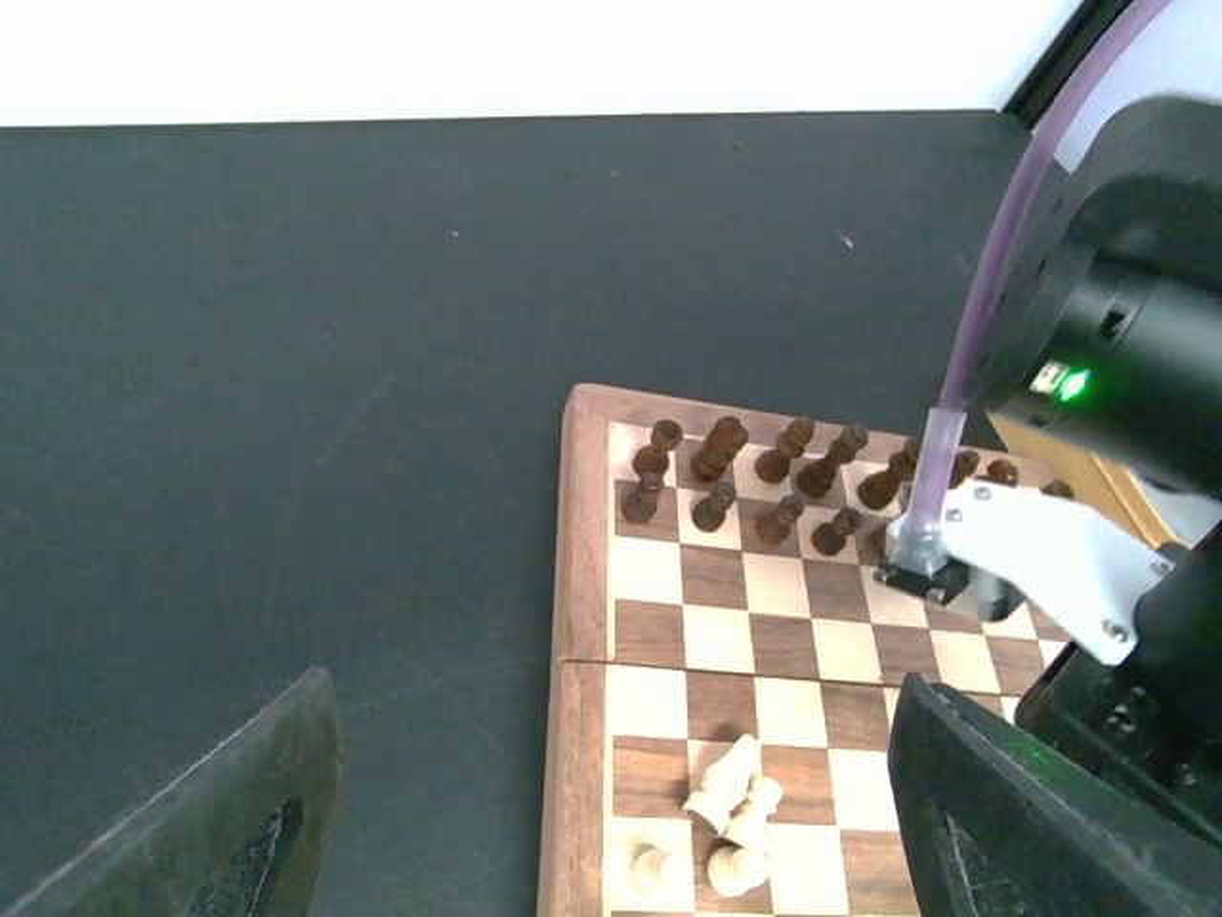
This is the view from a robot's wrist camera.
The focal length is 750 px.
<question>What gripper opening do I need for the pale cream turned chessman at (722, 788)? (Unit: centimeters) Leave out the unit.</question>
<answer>1.7</answer>
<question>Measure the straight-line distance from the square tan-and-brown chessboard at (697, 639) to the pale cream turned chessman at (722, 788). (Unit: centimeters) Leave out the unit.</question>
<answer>6.3</answer>
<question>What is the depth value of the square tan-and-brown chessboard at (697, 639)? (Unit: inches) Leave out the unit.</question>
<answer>12.6</answer>
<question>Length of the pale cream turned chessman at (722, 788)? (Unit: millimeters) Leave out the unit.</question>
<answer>38</answer>
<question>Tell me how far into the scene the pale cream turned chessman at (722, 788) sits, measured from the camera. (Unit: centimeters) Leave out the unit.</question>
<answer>27.5</answer>
